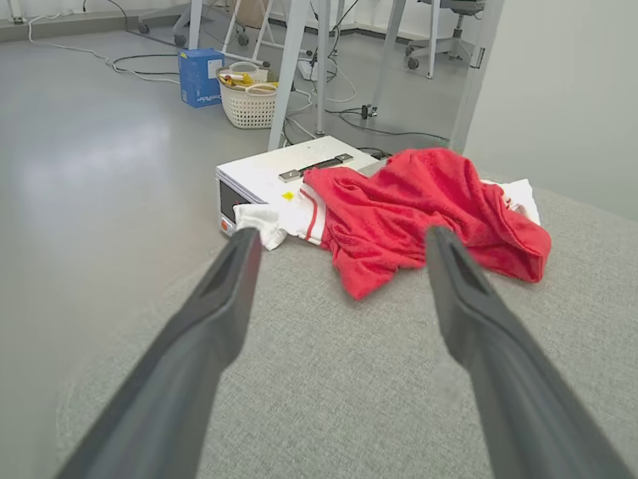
nearer of the small blue box seen at (200, 75) and the spot at pixel (635, 137): spot at pixel (635, 137)
the basket seen at (248, 100) depth value (metres): 1.4
nearer of the spot at pixel (375, 57) and the spot at pixel (328, 142): spot at pixel (328, 142)
distant one of the spot at pixel (421, 47), the spot at pixel (14, 202): spot at pixel (421, 47)
the spot at pixel (141, 41) depth from viewpoint (metres): 2.4
the spot at pixel (60, 258) depth (metres): 0.9
point-to-point distance the spot at pixel (375, 57)–the small blue box seen at (200, 75) (metres): 1.4
